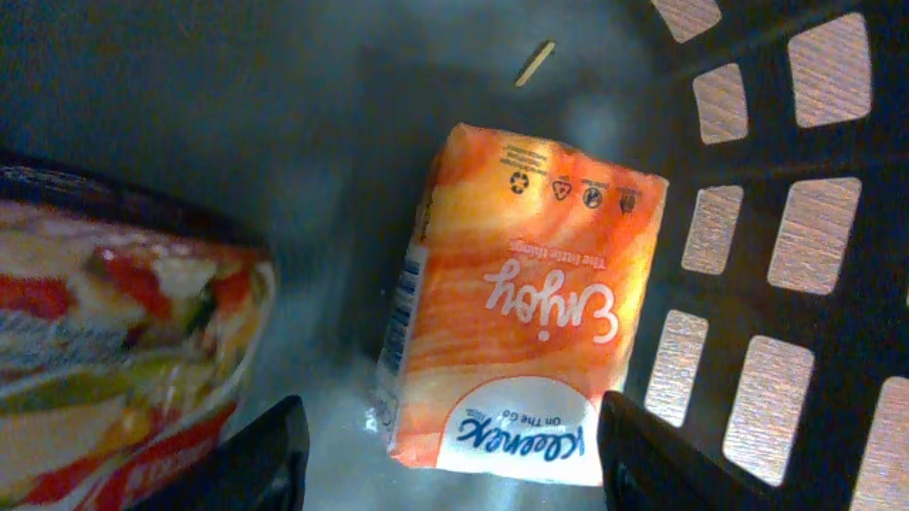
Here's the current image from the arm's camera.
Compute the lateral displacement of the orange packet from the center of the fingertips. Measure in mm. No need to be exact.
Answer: Right: 14 mm.
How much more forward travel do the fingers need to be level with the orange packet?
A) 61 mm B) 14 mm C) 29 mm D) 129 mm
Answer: B) 14 mm
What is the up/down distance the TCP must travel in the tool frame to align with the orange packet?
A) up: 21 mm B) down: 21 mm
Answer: A) up: 21 mm
